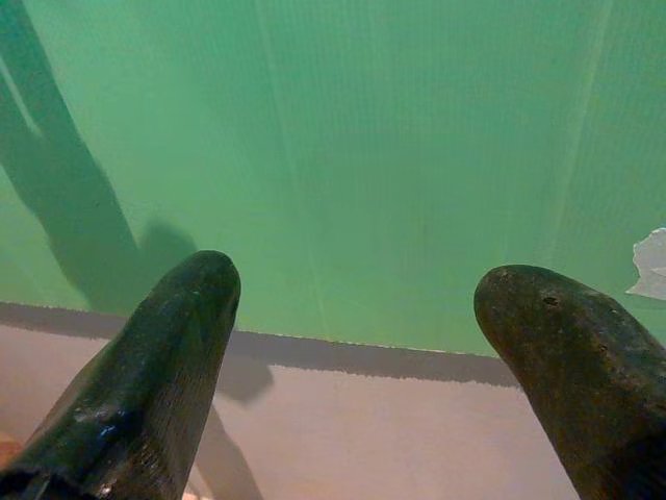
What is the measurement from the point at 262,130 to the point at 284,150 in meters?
0.014

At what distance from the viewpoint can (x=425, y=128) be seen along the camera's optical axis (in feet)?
0.623

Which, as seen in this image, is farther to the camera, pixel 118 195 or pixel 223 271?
pixel 118 195

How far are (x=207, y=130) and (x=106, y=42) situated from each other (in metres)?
0.062

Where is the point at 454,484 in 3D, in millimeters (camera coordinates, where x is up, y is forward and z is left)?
(-235, 407, -117)

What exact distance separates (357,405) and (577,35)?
310 millimetres

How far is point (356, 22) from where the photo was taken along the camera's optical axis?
0.171m

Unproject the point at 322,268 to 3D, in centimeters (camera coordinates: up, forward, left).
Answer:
(-1.4, 25.4, 0.7)

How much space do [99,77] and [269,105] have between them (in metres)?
0.094

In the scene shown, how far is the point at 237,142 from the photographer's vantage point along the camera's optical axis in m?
0.218

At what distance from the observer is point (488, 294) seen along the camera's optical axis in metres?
0.093

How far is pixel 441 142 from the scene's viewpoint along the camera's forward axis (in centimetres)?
19.2

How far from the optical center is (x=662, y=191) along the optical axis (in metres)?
0.181

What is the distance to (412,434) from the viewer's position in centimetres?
37.2

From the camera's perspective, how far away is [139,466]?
56 millimetres

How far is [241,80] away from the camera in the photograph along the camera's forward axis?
19.8cm

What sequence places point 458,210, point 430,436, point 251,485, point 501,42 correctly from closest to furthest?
point 501,42 → point 458,210 → point 430,436 → point 251,485

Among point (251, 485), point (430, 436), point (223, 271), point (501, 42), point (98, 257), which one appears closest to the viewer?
point (223, 271)

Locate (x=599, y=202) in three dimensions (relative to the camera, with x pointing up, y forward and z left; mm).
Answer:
(19, 191, -122)

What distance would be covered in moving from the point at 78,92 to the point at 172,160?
2.36 inches

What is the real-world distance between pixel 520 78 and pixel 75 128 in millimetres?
238

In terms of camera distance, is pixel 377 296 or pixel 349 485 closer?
pixel 377 296

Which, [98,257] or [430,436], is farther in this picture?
[430,436]
